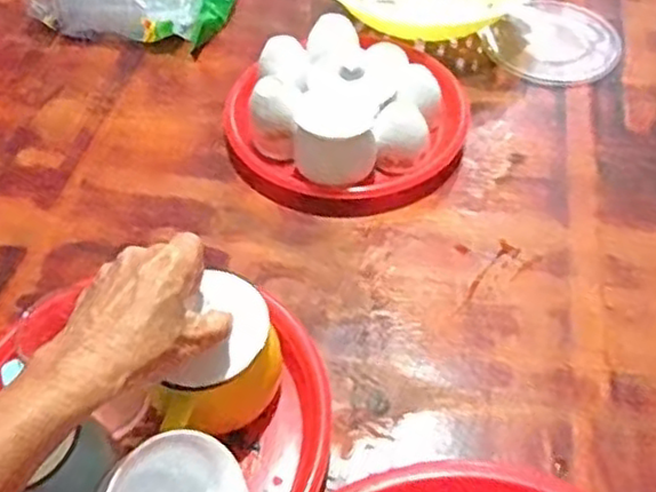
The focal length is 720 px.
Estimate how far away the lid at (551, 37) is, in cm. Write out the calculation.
Opposite edges: (481, 42), (622, 42)
Physical span: about 15.5 cm
Span in pixels = 622 - 481 = 141 px
Depth = focal length * physical span / span in pixels = 720 * 15.5 / 141 = 79.1 cm
